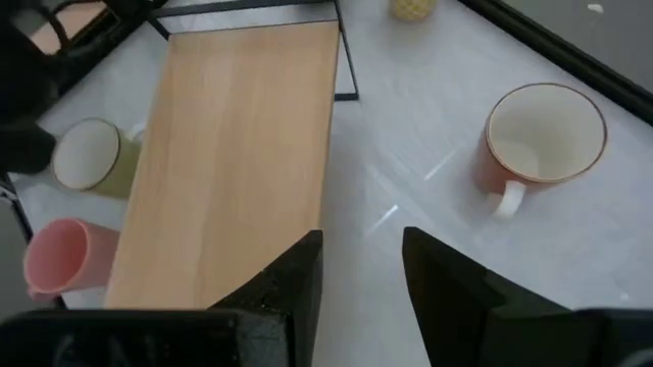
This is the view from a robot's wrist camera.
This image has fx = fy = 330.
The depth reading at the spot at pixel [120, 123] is 551 millimeters.
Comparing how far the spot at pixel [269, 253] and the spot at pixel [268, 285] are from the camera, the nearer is the spot at pixel [268, 285].
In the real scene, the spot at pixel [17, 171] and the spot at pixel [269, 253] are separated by 518 millimeters, point to point.
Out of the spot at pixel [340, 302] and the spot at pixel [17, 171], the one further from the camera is the spot at pixel [17, 171].
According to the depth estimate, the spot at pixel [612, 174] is 364 millimeters from the camera.
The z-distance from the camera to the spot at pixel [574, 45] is 408 millimeters.
